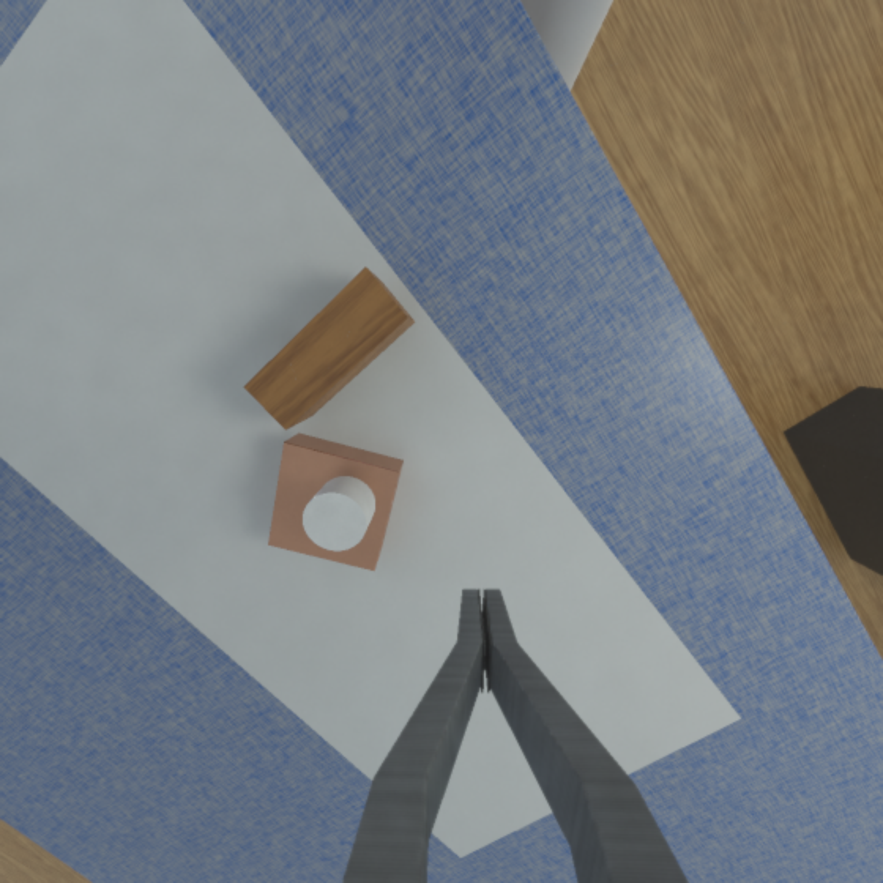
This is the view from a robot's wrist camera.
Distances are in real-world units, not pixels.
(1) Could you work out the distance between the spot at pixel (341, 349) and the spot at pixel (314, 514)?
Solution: 98 mm
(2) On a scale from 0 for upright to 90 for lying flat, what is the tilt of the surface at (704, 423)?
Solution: 90 deg
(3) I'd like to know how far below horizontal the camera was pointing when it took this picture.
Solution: 75 deg
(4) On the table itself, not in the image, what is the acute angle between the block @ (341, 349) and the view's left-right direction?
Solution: 40 deg
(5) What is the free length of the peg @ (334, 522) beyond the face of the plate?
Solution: 28 mm
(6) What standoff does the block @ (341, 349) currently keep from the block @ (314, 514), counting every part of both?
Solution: 14 mm
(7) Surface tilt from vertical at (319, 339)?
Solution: 90 deg
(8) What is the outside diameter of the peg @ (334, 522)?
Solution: 38 mm
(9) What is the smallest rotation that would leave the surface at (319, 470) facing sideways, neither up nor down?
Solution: 90 deg
